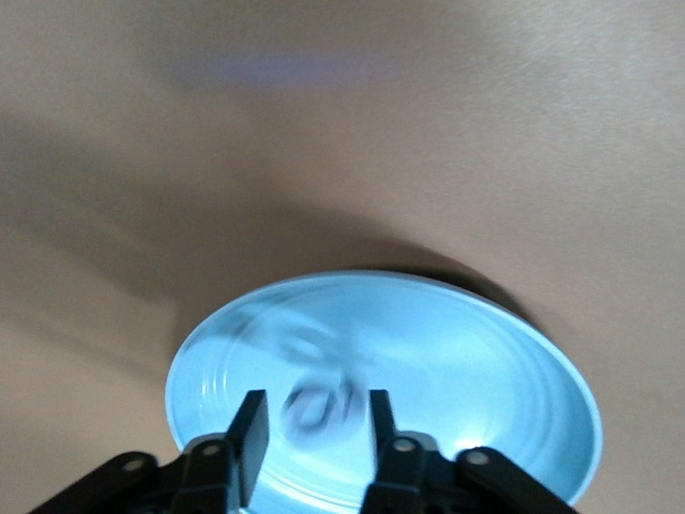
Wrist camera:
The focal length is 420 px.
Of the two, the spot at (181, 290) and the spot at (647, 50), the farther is the spot at (181, 290).
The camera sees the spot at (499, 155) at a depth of 0.142 m.
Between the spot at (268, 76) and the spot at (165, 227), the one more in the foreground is the spot at (268, 76).
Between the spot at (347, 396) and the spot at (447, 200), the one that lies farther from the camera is the spot at (347, 396).
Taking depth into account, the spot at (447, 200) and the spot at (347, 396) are 0.109 m apart.
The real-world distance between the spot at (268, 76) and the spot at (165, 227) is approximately 0.078 m.
